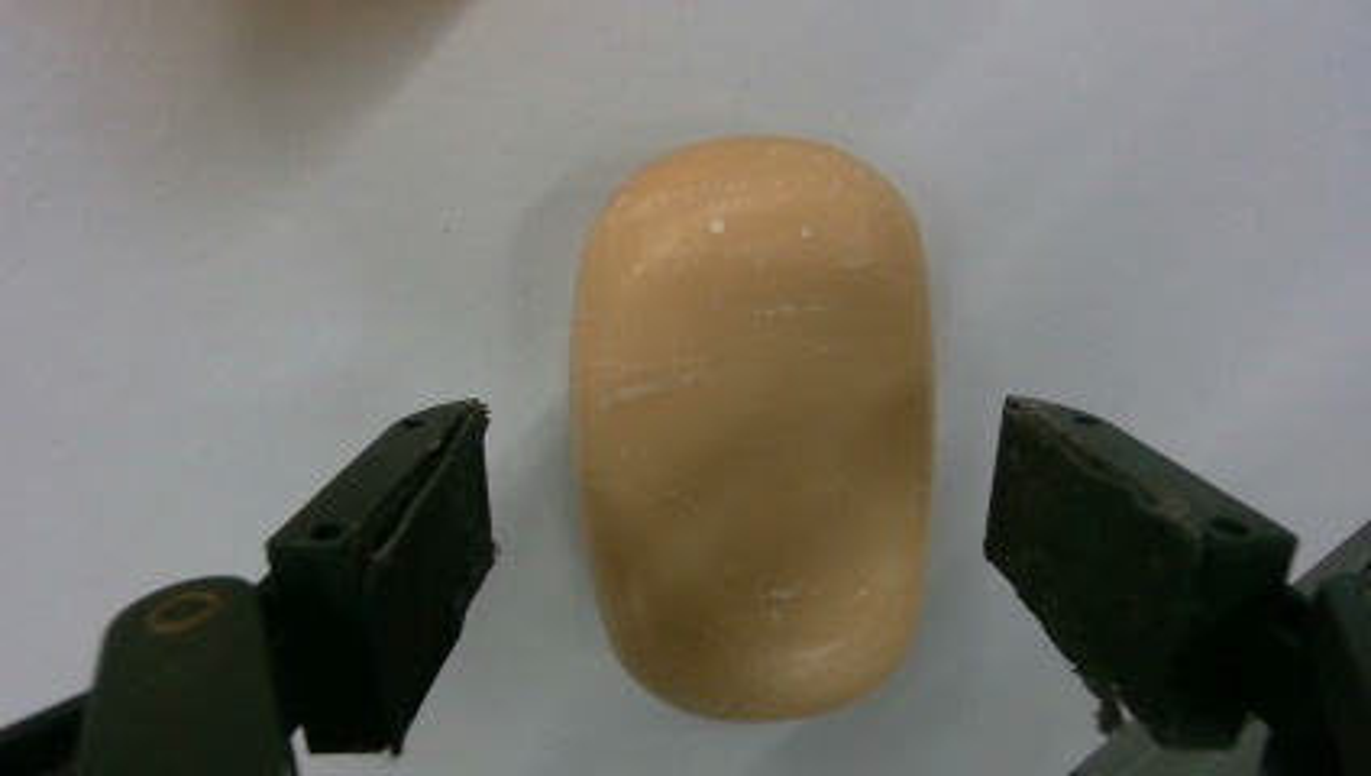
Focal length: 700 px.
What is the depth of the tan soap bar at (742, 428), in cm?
8.6
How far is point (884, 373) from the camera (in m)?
0.081
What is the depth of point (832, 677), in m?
0.105
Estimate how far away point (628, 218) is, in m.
0.081
